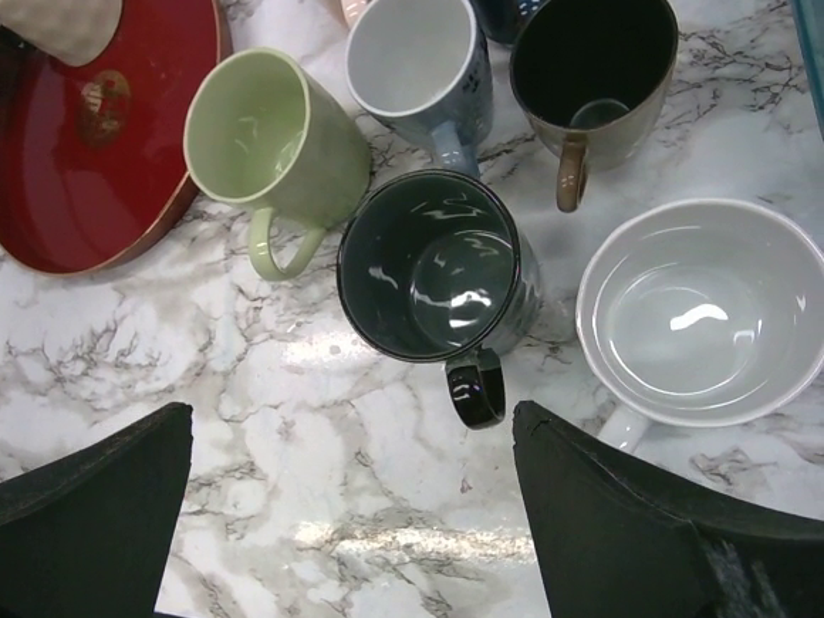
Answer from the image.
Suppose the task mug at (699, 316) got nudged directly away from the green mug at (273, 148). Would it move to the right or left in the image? right
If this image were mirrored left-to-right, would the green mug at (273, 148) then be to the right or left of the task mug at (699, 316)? right
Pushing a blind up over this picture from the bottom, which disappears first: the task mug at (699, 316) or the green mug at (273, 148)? the task mug
